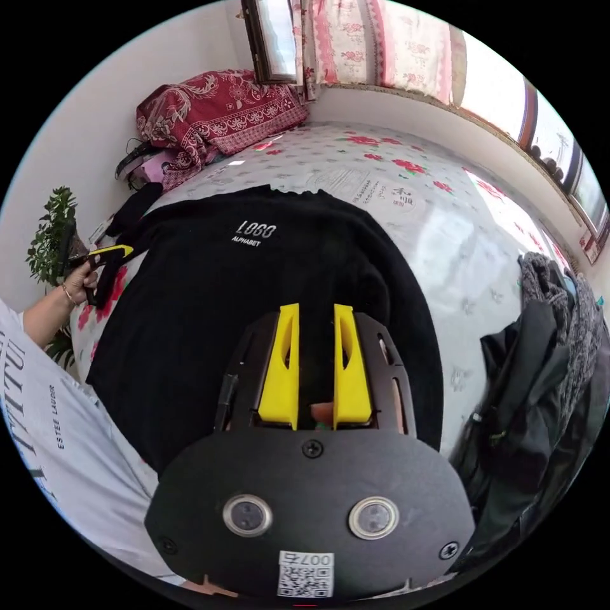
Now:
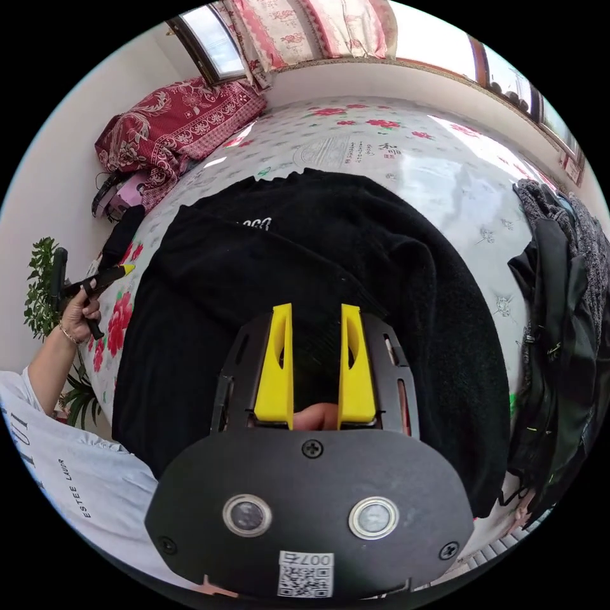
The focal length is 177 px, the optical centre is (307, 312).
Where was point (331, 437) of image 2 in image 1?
on the gripper
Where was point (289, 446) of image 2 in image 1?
on the gripper
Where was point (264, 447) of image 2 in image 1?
on the gripper
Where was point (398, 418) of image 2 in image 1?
on the gripper
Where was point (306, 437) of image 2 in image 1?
on the gripper
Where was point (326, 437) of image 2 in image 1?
on the gripper
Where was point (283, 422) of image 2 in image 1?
on the gripper
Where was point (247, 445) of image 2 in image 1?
on the gripper
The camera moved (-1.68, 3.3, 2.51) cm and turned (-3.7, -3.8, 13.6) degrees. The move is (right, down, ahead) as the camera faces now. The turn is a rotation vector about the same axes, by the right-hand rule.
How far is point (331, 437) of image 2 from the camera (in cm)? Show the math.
Same point in image 1: it moves with the camera, so can't triangulate
Depth ≈ 4.7 cm
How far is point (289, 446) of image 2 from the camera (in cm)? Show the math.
Same point in image 1: it moves with the camera, so can't triangulate
Depth ≈ 4.5 cm
